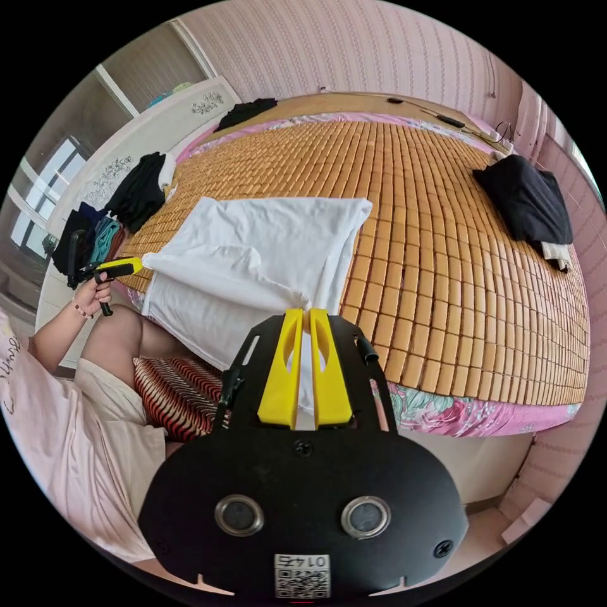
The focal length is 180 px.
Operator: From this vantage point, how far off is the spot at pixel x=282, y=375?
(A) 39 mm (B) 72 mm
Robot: (B) 72 mm
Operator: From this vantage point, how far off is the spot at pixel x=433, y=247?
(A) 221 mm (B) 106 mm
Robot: (A) 221 mm
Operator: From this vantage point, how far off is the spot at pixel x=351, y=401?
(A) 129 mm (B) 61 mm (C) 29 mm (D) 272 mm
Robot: (B) 61 mm
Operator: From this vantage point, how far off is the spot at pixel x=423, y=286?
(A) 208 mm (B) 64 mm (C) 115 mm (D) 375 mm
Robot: (A) 208 mm
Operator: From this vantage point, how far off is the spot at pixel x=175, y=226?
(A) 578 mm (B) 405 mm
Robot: (B) 405 mm
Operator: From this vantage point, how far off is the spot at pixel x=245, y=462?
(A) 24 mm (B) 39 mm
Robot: (B) 39 mm
